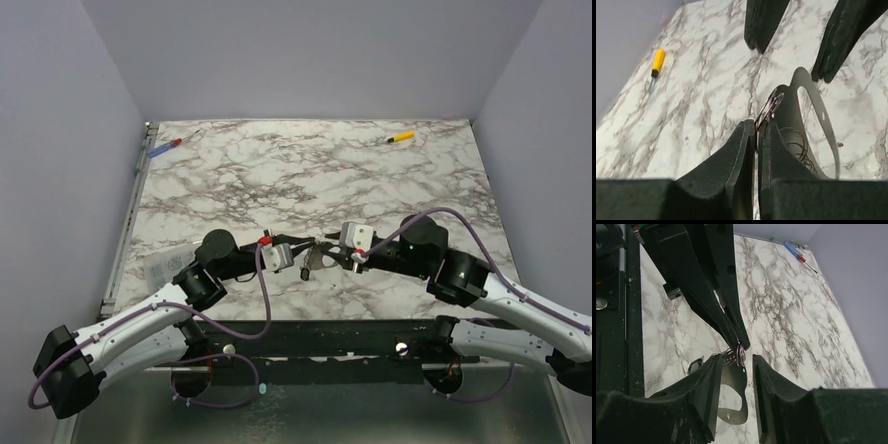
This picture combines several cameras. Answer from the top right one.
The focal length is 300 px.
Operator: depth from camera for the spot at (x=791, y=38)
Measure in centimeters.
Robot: 57.9 cm
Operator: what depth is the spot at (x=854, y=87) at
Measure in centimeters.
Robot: 43.8 cm
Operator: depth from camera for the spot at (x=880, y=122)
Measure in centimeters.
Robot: 38.6 cm
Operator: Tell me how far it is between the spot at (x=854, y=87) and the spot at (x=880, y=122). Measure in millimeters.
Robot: 75 mm
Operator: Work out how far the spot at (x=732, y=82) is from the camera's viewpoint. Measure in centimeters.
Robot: 58.2 cm
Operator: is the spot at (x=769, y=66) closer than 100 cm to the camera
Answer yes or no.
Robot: yes
